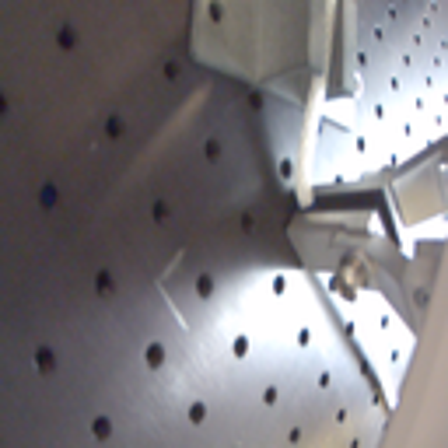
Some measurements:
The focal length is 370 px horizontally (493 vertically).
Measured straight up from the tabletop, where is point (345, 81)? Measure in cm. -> Its height is 2.8 cm.
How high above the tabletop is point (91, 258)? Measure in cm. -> It's 0.0 cm up.
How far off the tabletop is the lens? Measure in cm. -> The camera is at 10.6 cm.
